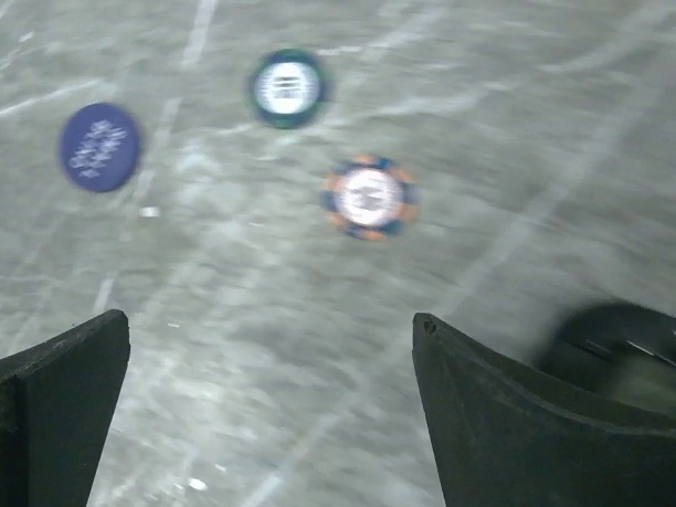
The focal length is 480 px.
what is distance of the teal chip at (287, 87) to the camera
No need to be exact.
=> 237 millimeters.
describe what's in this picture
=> Two dark gripper fingers over a grey marbled surface with three round poker-style chips and a blurry black object at the right edge.
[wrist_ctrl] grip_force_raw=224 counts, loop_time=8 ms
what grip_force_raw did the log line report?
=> The log reported a grip_force_raw of 224 counts.
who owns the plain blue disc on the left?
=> Can't tell from a photo.
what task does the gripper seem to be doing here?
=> It looks like it's getting ready to pick up round chips from a grey surface.
